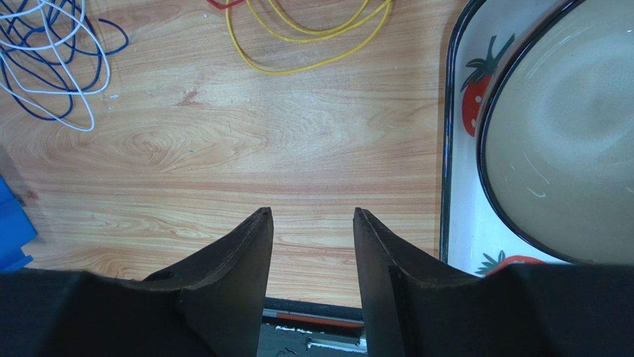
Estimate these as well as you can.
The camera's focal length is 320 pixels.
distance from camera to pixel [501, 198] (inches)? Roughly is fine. Around 6 inches
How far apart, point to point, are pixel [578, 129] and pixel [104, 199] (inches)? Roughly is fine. Around 16 inches
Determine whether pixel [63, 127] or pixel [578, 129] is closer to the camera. Pixel [578, 129]
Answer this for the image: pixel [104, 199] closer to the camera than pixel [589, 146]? No
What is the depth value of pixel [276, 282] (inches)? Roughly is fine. Around 12 inches
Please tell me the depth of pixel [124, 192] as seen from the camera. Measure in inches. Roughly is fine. Around 12 inches
